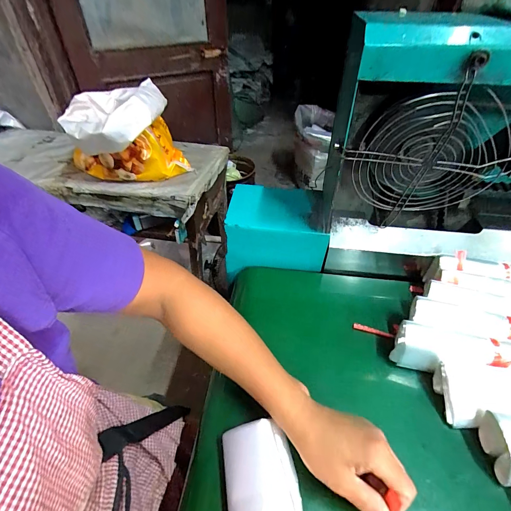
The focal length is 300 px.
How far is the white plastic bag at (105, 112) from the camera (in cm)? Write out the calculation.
Edges: (58, 123), (167, 100)
True size: about 33.2 cm
Size in pixels = sqrt((167 - 58)^2 + (123 - 100)^2) = 111 px
Depth = focal length * true size / size in pixels = 300 * 33.2 / 111 = 89.7 cm
